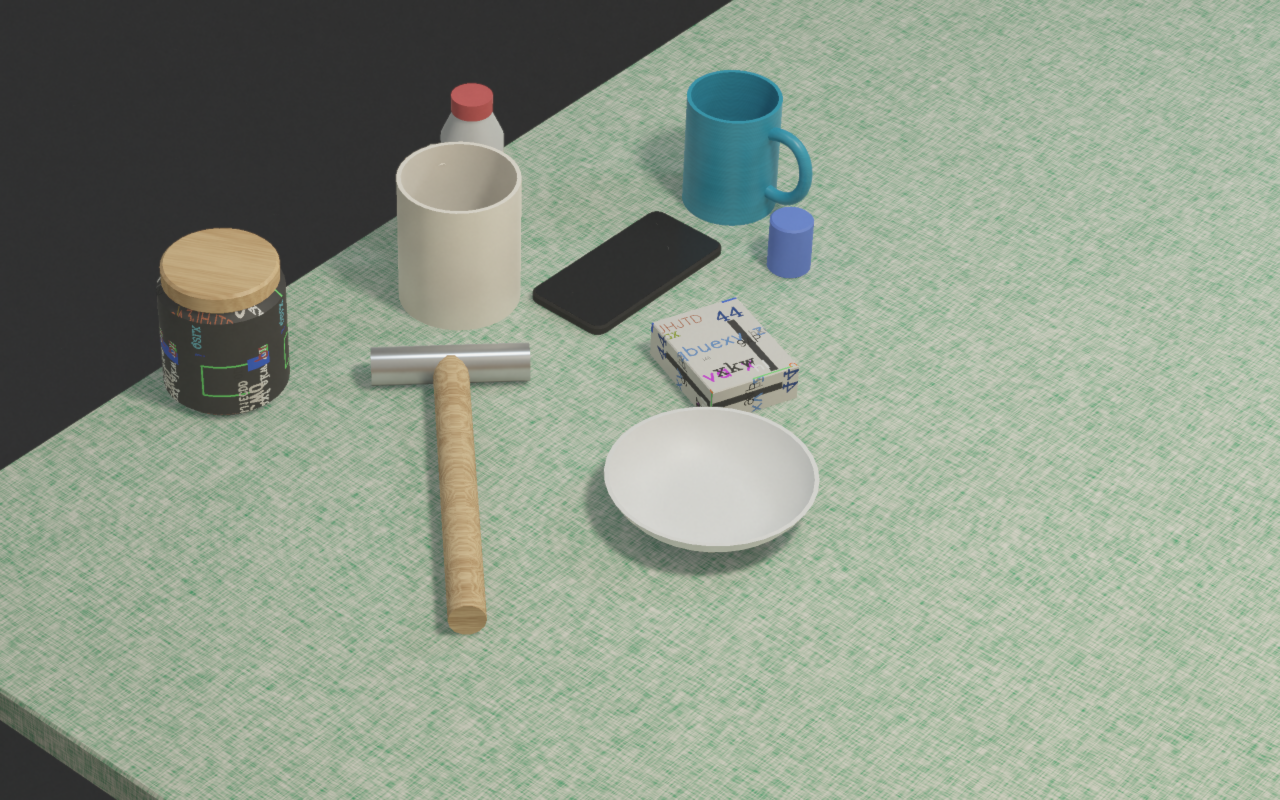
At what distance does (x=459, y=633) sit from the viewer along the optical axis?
81.36 inches

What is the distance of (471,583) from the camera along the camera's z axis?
206.6 cm

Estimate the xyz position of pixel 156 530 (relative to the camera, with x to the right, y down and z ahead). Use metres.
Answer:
(-0.317, 0.086, 2.134)

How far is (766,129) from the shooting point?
2.374m

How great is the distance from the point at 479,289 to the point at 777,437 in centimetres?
25.2

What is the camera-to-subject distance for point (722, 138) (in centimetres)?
237.1

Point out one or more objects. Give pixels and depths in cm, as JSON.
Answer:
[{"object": "phone", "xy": [626, 272], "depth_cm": 235.6}, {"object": "jar", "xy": [223, 322], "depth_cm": 217.2}]

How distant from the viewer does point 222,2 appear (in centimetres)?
393.7

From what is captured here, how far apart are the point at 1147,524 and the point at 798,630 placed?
0.859 feet

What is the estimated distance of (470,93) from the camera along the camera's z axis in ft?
7.693

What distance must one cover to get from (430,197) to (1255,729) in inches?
27.94

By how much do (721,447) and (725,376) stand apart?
58mm

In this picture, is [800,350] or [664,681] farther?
[800,350]

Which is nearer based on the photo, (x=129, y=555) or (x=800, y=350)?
(x=129, y=555)

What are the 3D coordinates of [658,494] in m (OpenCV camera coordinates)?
(0.012, 0.063, 2.172)

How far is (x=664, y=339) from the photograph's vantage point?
7.431 feet

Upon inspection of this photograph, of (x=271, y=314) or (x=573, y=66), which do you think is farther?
(x=573, y=66)

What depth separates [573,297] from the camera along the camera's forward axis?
2.331 meters
